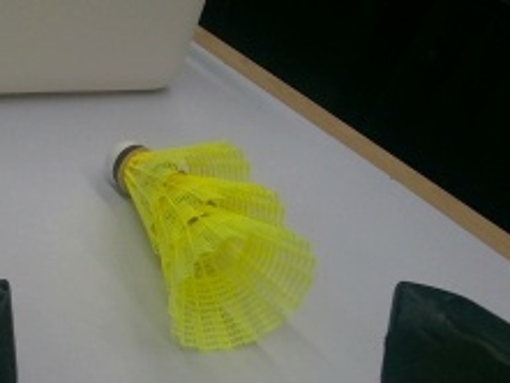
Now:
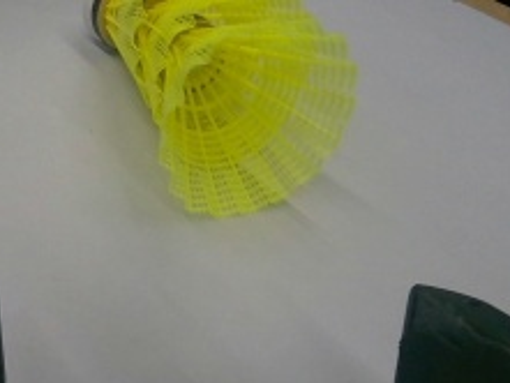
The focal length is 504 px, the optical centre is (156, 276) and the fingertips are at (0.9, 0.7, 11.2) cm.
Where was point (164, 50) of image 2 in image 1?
[177, 224]
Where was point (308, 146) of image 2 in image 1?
[276, 302]
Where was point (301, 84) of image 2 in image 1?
[274, 257]
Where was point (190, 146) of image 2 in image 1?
[186, 291]
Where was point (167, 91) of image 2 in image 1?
[177, 257]
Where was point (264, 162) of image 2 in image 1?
[241, 309]
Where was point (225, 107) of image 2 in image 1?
[214, 262]
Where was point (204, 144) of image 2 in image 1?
[196, 289]
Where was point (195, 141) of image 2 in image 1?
[190, 287]
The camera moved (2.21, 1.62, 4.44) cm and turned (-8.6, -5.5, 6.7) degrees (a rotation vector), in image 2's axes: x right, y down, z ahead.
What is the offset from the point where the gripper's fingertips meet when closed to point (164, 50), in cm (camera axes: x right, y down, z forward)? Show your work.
Same point in image 1: (177, 224)
Lens distortion: small
With the camera's turn undone = (177, 224) rotated by (8.6, 5.5, -6.7) degrees = (216, 140)
Parallax in y = 140 - 50 = 90 px
Pixels from centre = 140 - 276 = -136 px
Depth = (focal length * move down - pixels from centre * move ahead) / parallax = (504 * 1.62 - (-136) * 4.44) / 90 = (816.48 - (-603.84)) / 90 = 1420.32 / 90 = 15.8 cm
Right of the camera = (x - centre x) * depth / focal length = (164 - 156) * 15.8 / 504 = 0.3 cm
Down from the camera = (y - centre y) * depth / focal length = (50 - 276) * 15.8 / 504 = -7.1 cm
Offset = (right, down, depth) - fingertips = (0.3, -7.1, 15.8) - (0.9, 0.7, 11.2) = (-0.6, -7.8, 4.6) cm
Is that point where the fingertips would close? no
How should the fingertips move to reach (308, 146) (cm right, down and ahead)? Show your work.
Same point in image 1: (276, 302)
Lens distortion: small
With the camera's turn undone = (276, 302) rotated by (8.6, 5.5, -6.7) degrees = (327, 208)
Parallax in y = 208 - 146 = 62 px
Pixels from centre = 208 - 276 = -68 px
Depth = (focal length * move down - pixels from centre * move ahead) / parallax = (504 * 1.62 - (-68) * 4.44) / 62 = (816.48 - (-301.92)) / 62 = 1118.4 / 62 = 18.0 cm
Right of the camera = (x - centre x) * depth / focal length = (308 - 156) * 18.0 / 504 = 5.4 cm
Down from the camera = (y - centre y) * depth / focal length = (146 - 276) * 18.0 / 504 = -4.6 cm
Offset = (right, down, depth) - fingertips = (5.4, -4.6, 18.0) - (0.9, 0.7, 11.2) = (4.5, -5.3, 6.8) cm
Is that point where the fingertips would close? no
